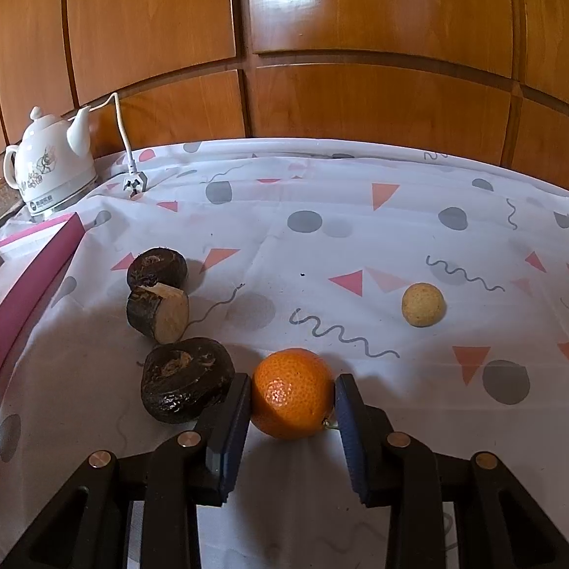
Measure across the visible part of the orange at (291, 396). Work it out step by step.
Actual size ≈ 3.8 cm
Edge pixels: (291, 439), (293, 348)
Size in the image = sqrt((293 - 291)^2 + (439 - 348)^2) = 91 px
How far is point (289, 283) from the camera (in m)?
0.206
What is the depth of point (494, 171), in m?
0.320
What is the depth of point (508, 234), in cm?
23.2
